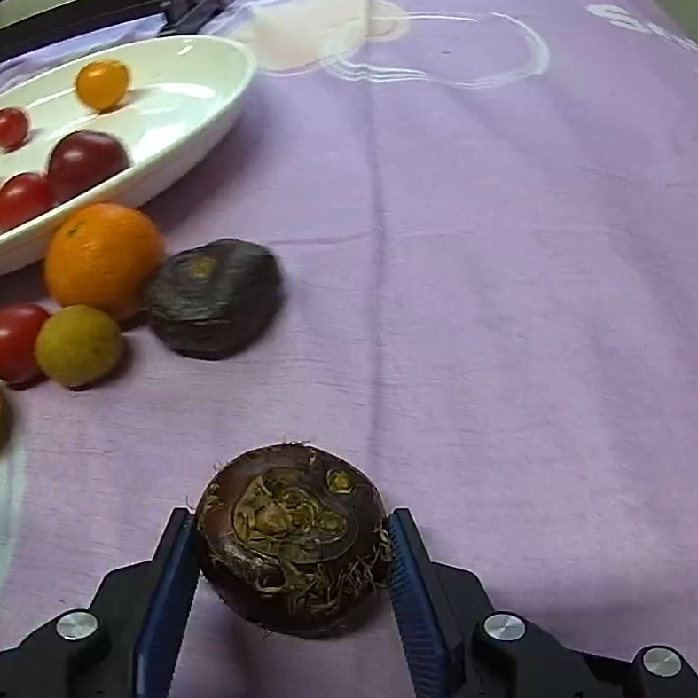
Relative to the red tomato at [26, 195], the white oval plate at [189, 82] is, in the camera's directions, 0.055 m right, 0.105 m up and 0.088 m forward.
Toward the dark brown fruit at [292, 551], the red tomato at [26, 195] must move in the image in this vertical direction: down.
Centring the smooth orange fruit at [100, 259] horizontally in the photo means moving it to the right.
from the camera's view, the dark brown fruit at [292, 551] is, relative to the red tomato at [26, 195], on the right.
With the white oval plate at [189, 82] as reference, camera depth of the smooth orange fruit at [100, 259]: closer.
the depth move for the white oval plate at [189, 82] to reach the dark brown fruit at [292, 551], relative to the camera, is closer
